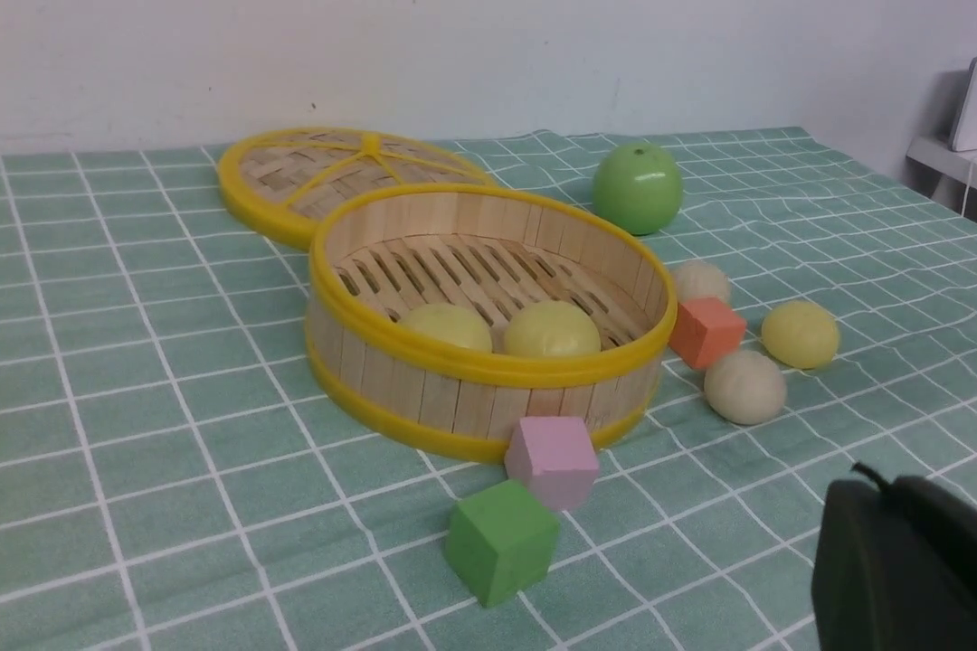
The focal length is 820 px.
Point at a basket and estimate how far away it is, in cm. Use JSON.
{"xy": [484, 366], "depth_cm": 39.1}
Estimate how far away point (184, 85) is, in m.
0.636
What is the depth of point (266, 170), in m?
0.602
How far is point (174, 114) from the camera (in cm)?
64.2
